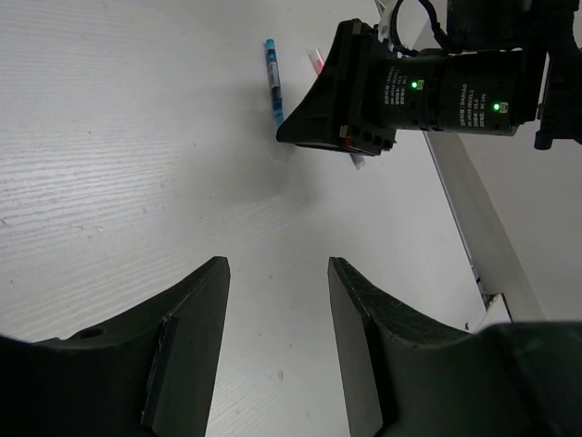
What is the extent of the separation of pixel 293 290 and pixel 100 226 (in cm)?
17.5

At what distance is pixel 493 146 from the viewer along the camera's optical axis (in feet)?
2.124

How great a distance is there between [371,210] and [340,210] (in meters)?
0.062

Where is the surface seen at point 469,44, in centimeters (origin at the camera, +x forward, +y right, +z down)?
(23.6, 11.7, -11.3)

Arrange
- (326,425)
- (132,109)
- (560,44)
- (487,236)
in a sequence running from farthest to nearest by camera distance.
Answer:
(487,236) → (326,425) → (132,109) → (560,44)

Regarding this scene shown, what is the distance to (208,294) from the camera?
0.368 feet

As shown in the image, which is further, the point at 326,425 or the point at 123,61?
the point at 326,425

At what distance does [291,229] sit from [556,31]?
24.5 cm

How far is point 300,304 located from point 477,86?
0.229 metres

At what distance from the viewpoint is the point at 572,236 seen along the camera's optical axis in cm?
61.1

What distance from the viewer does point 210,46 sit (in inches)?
13.58

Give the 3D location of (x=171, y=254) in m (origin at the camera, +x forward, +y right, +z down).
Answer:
(0.268, -0.088, 0.027)

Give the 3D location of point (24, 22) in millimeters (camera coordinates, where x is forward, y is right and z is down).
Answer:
(238, -175, -128)

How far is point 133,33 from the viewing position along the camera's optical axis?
0.292m

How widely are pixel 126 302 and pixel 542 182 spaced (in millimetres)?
672

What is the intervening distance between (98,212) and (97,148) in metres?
0.045

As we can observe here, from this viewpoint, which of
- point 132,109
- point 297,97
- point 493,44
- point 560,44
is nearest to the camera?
point 560,44

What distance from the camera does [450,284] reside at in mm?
570

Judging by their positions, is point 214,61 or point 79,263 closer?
point 79,263

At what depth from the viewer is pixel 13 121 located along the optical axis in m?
0.220

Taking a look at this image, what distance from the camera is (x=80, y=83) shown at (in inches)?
9.95

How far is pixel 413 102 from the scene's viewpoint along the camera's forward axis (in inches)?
10.68

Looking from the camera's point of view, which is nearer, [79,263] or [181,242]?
[79,263]
